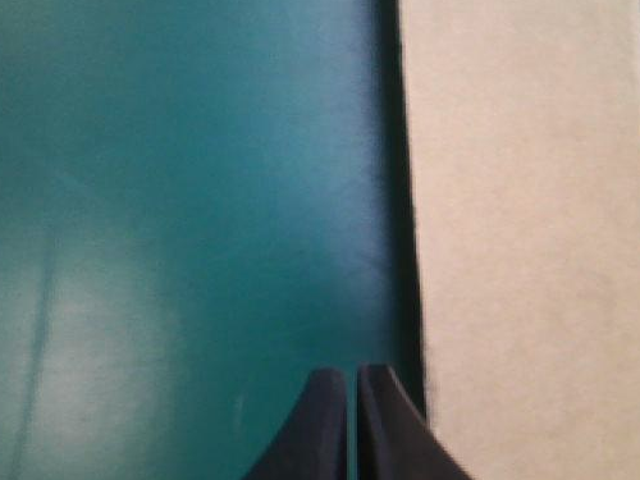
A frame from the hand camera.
- the box at column 530, row 228 forward separation from the fingertips along the gripper's axis (cm): 11.0
- the box at column 530, row 228 left/right from fingers (cm): right by 6.5
